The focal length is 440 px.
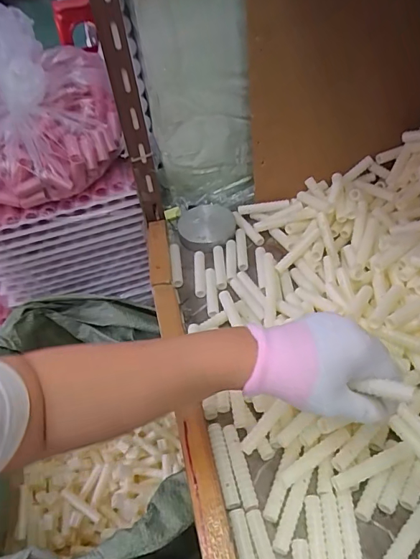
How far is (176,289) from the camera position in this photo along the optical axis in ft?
1.968

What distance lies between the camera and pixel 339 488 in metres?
0.384

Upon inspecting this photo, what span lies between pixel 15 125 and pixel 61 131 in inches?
3.38

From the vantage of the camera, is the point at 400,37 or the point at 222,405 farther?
the point at 400,37

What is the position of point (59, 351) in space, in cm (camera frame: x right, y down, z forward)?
(-12.6, 6.1, 36.8)

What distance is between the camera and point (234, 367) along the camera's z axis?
1.088 feet

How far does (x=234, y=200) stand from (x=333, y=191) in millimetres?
200

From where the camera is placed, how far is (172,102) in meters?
0.636

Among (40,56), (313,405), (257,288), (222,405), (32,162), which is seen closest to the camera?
(313,405)

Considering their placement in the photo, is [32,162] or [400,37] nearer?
[400,37]

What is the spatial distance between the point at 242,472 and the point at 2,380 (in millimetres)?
229

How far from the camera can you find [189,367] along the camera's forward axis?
13.37 inches

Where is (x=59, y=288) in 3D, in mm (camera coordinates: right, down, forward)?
(-276, 16, 805)

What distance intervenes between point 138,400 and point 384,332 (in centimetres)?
26.6

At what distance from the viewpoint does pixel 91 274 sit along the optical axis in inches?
31.86

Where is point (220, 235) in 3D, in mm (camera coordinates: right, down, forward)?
(15, -66, 654)

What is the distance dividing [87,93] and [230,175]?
0.267 metres

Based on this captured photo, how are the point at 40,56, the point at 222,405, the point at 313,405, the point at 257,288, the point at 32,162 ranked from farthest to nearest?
the point at 40,56, the point at 32,162, the point at 257,288, the point at 222,405, the point at 313,405

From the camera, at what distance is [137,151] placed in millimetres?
624

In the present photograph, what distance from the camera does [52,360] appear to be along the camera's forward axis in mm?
364

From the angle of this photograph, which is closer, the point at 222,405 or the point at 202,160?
the point at 222,405

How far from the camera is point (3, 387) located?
30.7 cm

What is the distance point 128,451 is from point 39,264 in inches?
14.47
